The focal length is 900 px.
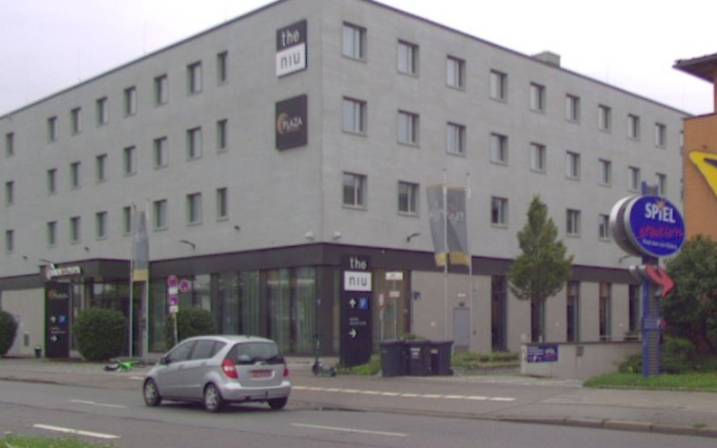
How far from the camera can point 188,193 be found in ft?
149

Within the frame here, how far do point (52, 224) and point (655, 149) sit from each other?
37.4m

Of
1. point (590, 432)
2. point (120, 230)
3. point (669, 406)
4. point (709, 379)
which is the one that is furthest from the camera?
point (120, 230)

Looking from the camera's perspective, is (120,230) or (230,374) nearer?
(230,374)

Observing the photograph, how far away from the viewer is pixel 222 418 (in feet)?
56.7

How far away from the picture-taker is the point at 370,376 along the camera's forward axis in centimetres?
2647

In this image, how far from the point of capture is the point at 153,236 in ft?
156

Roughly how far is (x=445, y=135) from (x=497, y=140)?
402 centimetres

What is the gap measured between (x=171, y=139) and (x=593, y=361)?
2576cm

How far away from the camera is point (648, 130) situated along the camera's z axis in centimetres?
5531

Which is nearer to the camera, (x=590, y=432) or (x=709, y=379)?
(x=590, y=432)

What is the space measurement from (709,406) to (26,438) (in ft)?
38.7

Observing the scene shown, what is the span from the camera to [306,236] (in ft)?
123

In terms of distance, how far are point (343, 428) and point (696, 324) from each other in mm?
14953

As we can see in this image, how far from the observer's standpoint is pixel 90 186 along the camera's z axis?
173 ft

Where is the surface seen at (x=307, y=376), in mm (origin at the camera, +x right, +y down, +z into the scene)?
(-1030, 3035, 18413)

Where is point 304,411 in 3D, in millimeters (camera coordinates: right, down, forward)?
(-1119, 3843, 18877)

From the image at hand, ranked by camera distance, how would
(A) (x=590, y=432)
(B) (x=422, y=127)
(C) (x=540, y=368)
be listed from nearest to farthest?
1. (A) (x=590, y=432)
2. (C) (x=540, y=368)
3. (B) (x=422, y=127)

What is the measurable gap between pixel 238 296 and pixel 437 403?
23.5m

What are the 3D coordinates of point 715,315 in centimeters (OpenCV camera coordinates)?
(963, 236, 2335)

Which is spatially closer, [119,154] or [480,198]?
[480,198]

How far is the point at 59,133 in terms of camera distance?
56.6 meters

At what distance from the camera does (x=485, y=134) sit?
147ft
